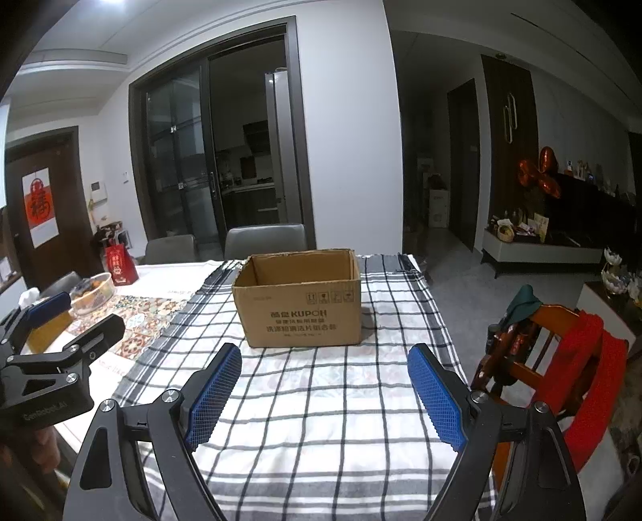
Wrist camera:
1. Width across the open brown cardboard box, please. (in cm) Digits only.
22.8
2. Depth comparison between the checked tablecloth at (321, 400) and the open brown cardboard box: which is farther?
open brown cardboard box
